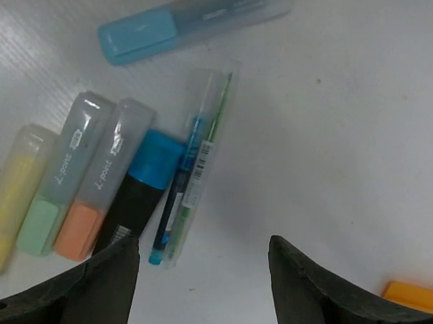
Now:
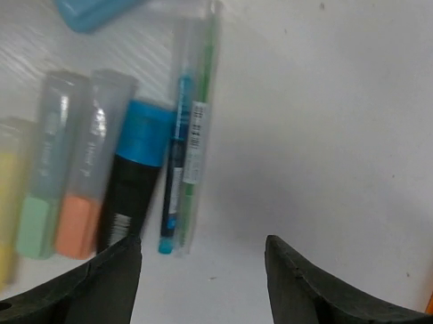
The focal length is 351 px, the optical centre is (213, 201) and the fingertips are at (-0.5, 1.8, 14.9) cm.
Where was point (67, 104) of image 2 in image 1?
[90, 123]
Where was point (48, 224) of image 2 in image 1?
[53, 226]
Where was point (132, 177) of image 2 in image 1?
[137, 195]
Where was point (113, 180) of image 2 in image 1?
[120, 195]
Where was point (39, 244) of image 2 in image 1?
[41, 243]
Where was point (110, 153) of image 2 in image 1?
[122, 172]
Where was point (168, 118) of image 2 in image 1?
[178, 150]
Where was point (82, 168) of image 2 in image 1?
[96, 182]
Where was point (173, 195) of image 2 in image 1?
[171, 215]
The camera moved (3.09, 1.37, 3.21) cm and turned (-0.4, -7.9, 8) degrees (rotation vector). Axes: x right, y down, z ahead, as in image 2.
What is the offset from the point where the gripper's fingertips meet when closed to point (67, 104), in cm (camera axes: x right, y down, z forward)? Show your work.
Same point in image 1: (90, 123)
Lens distortion: small
With the camera's turn undone = (90, 123) rotated by (0.4, 7.9, -8) degrees = (133, 137)
Shift in x = 133 - 67 = 66 px
Pixels from centre = 133 - 213 = -80 px
Depth = (focal length * move right - pixels from centre * move ahead) / shift = (351 * 3.09 - (-80) * 3.21) / 66 = (1084.59 - (-256.8)) / 66 = 1341.39 / 66 = 20.3 cm
Right of the camera: about -8.6 cm
Down from the camera: about -5.6 cm
Offset = (right, down, depth) - fingertips = (-8.6, -5.6, 20.3) - (-0.5, 1.8, 14.9) = (-8.1, -7.4, 5.4) cm
Between the fingers? no
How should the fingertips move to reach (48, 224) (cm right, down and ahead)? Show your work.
Same point in image 1: (53, 226)
Lens distortion: small
With the camera's turn undone = (53, 226) rotated by (0.4, 7.9, -8) degrees = (113, 240)
Shift in x = 113 - 48 = 65 px
Pixels from centre = 113 - 213 = -100 px
Depth = (focal length * move right - pixels from centre * move ahead) / shift = (351 * 3.09 - (-100) * 3.21) / 65 = (1084.59 - (-321)) / 65 = 1405.59 / 65 = 21.6 cm
Right of the camera = (x - centre x) * depth / focal length = (48 - 213) * 21.6 / 351 = -10.2 cm
Down from the camera = (y - centre y) * depth / focal length = (224 - 201) * 21.6 / 351 = 1.4 cm
Offset = (right, down, depth) - fingertips = (-10.2, 1.4, 21.6) - (-0.5, 1.8, 14.9) = (-9.7, -0.4, 6.7) cm
Between the fingers? no
